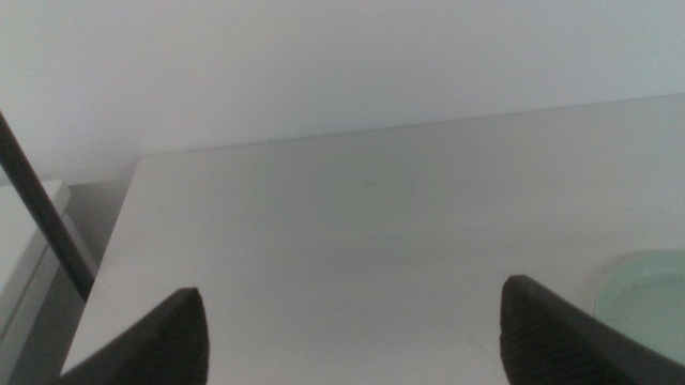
Would you need to slide right to line up with the mint green bowl at (640, 298)? Format: JSON
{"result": true}
can u tell if the black pole at (23, 176) is left or right of gripper
Format: JSON
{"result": "left"}
How far does the hand need to go straight ahead to be even with the black pole at (23, 176) in cm? Format: JSON
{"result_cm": 27}
How far ahead along the tool axis is the mint green bowl at (640, 298) from the TCP in cm? Format: JSON
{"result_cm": 25}
